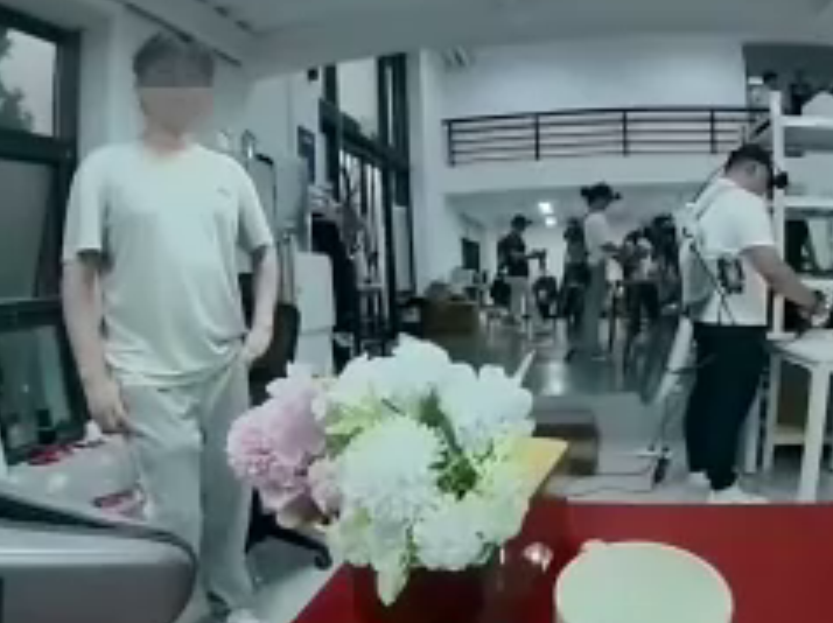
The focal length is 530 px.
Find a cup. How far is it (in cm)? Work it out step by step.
Position in the image: (642, 607)
Edges: (553, 603), (728, 617)
Span in pixels = √((728 − 553)² + (617 − 603)²) = 176 px
Real span ≈ 7.8 cm
Distance = focal length × real span / span in pixels = 530 × 7.8 / 176 = 23.5 cm
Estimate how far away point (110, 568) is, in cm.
10.8
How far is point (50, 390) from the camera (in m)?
2.354
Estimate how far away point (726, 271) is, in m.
2.051
